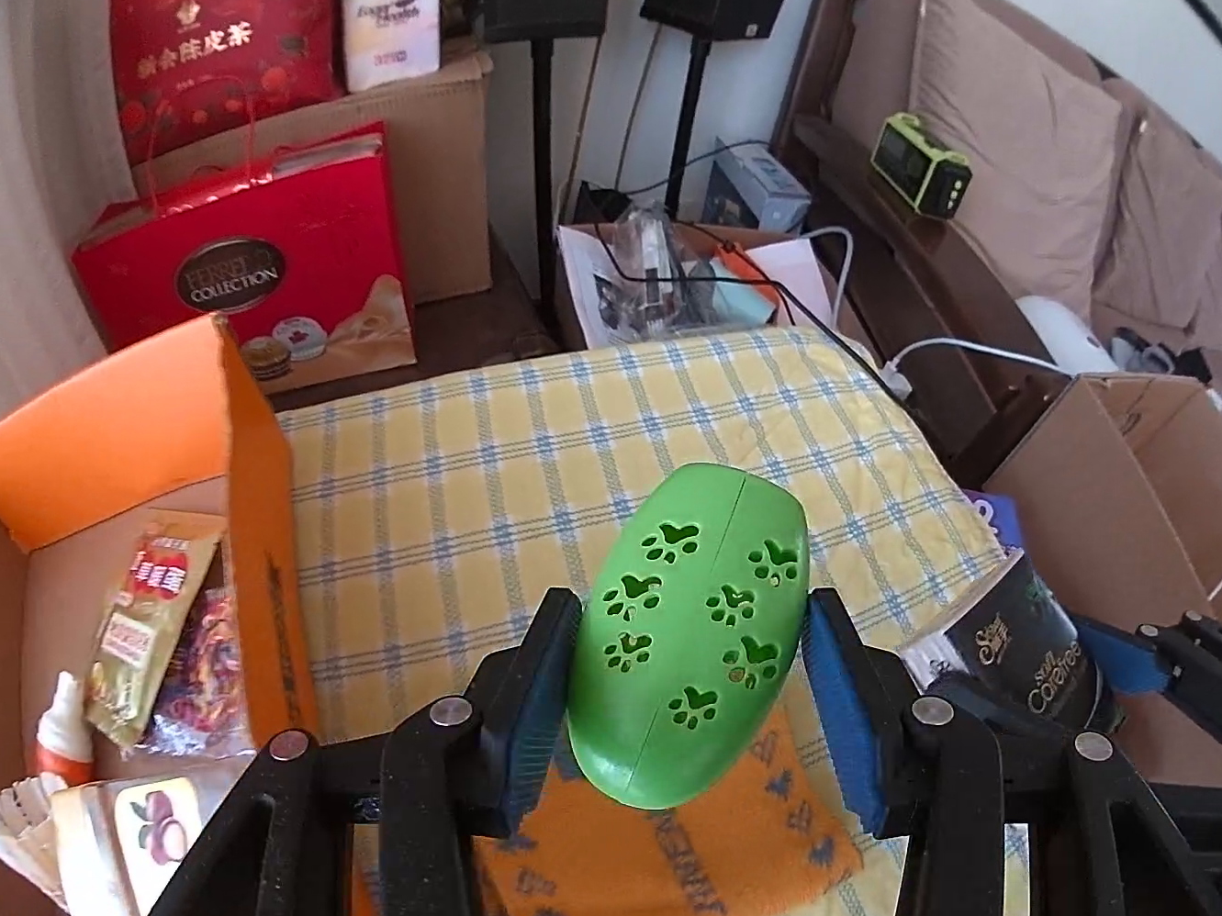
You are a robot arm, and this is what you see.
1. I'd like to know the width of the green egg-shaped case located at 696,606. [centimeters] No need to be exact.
4 centimeters
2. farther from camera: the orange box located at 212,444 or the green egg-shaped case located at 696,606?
the orange box
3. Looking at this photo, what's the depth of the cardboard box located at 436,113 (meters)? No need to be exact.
0.42 meters
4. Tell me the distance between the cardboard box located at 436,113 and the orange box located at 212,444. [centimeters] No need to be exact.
37 centimeters
